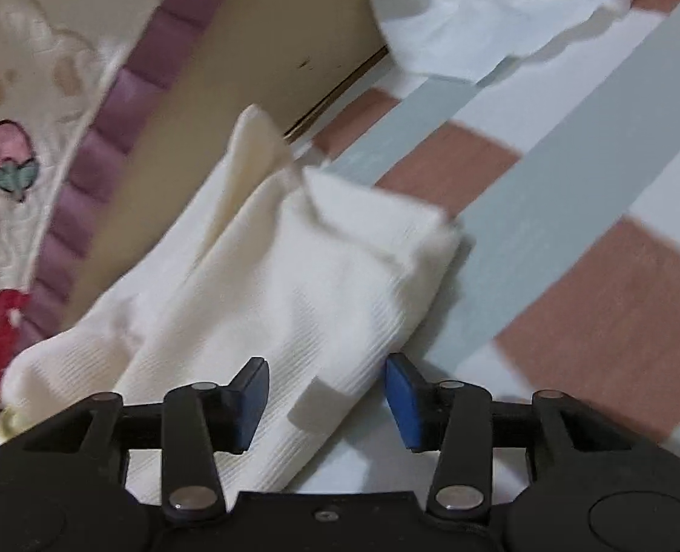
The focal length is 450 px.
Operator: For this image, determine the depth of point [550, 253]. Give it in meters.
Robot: 0.156 meters
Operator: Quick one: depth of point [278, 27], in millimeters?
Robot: 350 millimeters
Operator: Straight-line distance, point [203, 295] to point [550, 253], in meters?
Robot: 0.158 meters
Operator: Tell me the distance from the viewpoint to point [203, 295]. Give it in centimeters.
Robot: 21.6 centimeters
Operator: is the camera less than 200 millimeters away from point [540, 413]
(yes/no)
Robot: Yes
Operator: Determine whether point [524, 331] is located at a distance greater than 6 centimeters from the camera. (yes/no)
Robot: Yes
